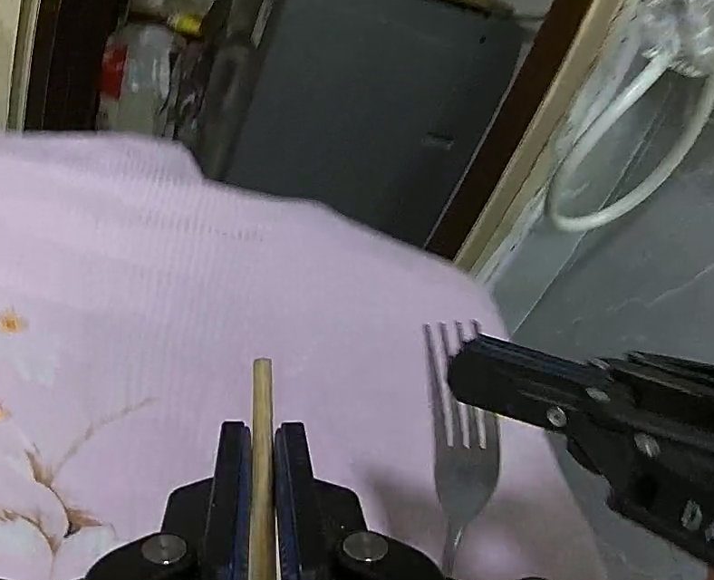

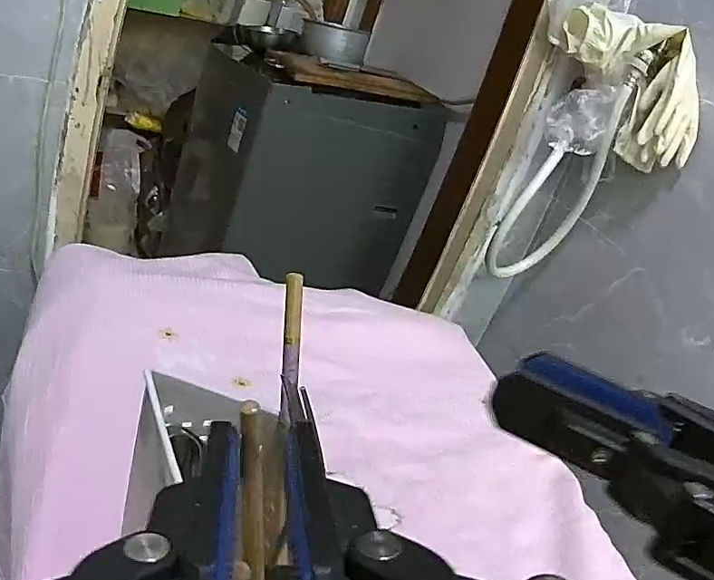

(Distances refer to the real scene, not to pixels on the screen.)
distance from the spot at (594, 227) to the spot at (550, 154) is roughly 15.8 centimeters
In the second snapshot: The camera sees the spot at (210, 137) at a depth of 135.3 centimeters.
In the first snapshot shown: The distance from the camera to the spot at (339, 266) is 36.4 centimeters.
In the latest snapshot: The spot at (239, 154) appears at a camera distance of 118.2 centimeters.
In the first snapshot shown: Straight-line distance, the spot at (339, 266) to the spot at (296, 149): 71.7 centimeters.
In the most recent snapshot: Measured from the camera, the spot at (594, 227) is 93.4 centimeters away.
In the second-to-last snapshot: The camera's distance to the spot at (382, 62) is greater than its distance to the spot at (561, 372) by 79.4 centimeters.
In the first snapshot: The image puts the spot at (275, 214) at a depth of 37.0 centimeters.
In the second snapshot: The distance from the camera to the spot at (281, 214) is 124.8 centimeters.
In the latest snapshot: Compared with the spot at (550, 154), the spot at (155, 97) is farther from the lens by 89.5 centimeters.
